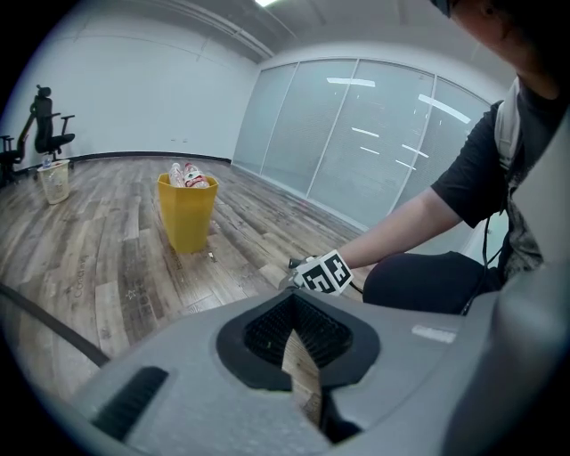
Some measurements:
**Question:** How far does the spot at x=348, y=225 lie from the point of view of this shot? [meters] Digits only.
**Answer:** 1.635

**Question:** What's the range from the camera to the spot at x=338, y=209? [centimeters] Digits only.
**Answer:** 175.0

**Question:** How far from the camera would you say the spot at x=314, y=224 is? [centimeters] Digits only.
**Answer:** 126.1

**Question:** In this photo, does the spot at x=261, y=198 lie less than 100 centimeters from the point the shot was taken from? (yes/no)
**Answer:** No

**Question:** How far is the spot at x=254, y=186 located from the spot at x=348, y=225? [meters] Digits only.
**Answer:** 1.349

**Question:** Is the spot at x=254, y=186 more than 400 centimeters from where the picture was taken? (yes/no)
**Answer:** No

